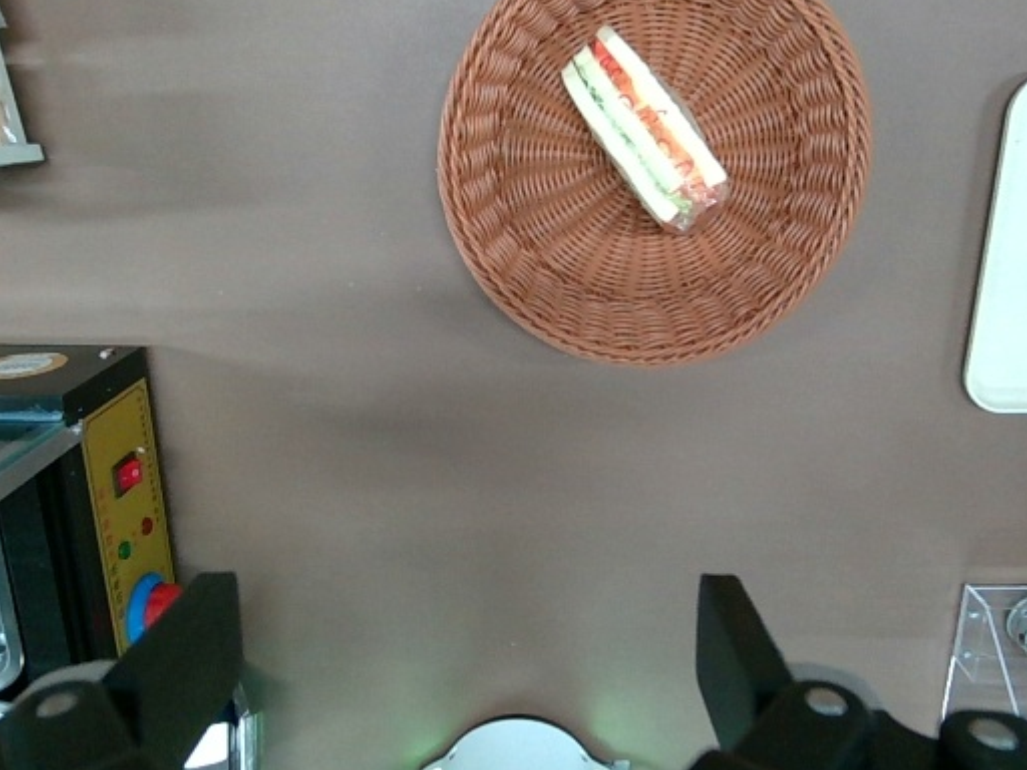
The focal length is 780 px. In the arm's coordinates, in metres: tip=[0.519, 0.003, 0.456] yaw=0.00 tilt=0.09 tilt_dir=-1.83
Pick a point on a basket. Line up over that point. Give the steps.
Basket: pixel (556, 241)
Where the gripper would land: (526, 261)
Error right in the picture ≈ 0.023 m
Error up in the picture ≈ 0.013 m
Picture right, in the arm's axes = (cos(yaw), sin(yaw)) = (cos(0.00), sin(0.00)) = (1.000, 0.000)
Picture up, in the arm's axes = (-sin(yaw), cos(yaw)) = (0.000, 1.000)
Move = error right * picture right + error up * picture up = 0.023 * (1.000, 0.000) + 0.013 * (0.000, 1.000) = (0.023, 0.013) m
Goal = tip + move = (0.519, 0.003) + (0.023, 0.013) = (0.542, 0.016) m
Distance to move = sqrt(0.023^2 + 0.013^2) = 0.026 m
Lined up to begin with (within 0.02 m)? 0.026 >= 0.02, so no
